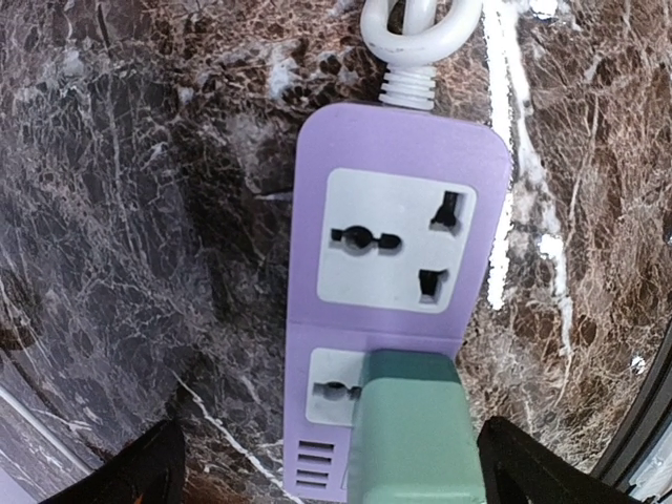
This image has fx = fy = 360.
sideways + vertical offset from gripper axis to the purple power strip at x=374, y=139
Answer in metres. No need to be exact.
Right by 0.01 metres / up by 0.08 metres
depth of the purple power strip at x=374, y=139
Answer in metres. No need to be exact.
0.07 metres
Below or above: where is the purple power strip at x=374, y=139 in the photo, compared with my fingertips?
Above
